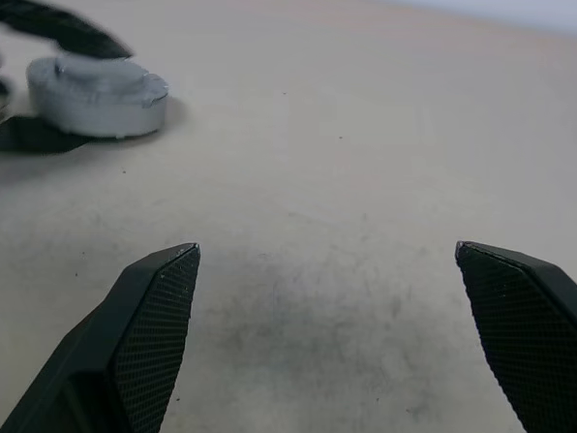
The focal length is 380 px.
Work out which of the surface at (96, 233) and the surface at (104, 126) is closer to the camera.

surface at (96, 233)

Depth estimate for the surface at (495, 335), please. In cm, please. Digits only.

8.5

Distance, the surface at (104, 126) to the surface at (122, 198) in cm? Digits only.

6.0

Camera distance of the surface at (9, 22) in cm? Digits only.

21.5

